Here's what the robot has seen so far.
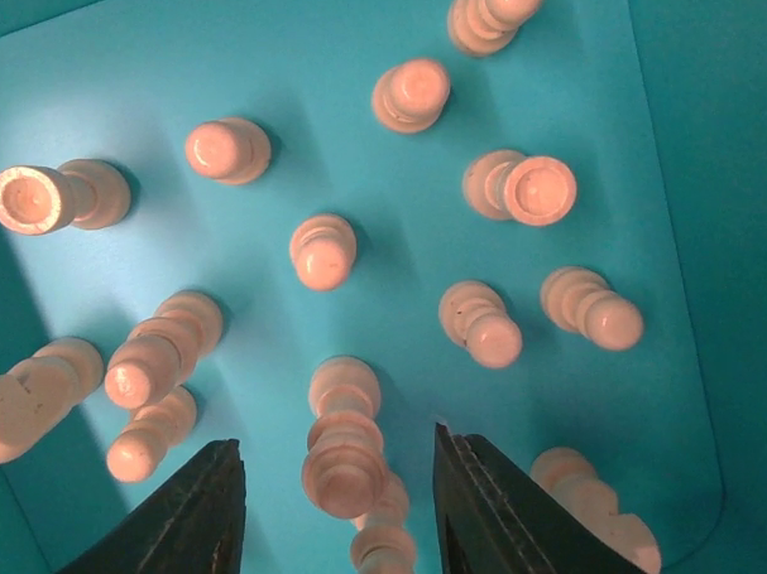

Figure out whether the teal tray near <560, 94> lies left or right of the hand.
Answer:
Right, judging by the image.
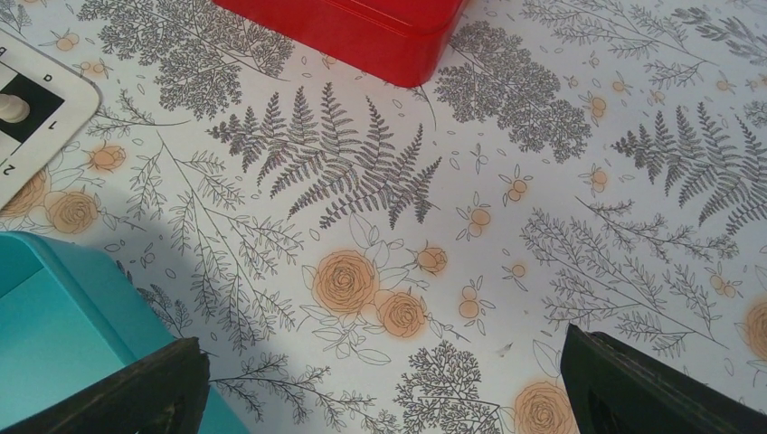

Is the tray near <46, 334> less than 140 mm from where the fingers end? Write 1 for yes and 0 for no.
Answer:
0
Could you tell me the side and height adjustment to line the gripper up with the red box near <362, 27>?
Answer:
Slide 22 mm to the left and 77 mm up.
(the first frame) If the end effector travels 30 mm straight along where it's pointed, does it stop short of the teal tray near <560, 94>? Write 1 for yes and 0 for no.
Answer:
1
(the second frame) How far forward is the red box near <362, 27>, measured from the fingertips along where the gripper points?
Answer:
I'd say 196 mm.
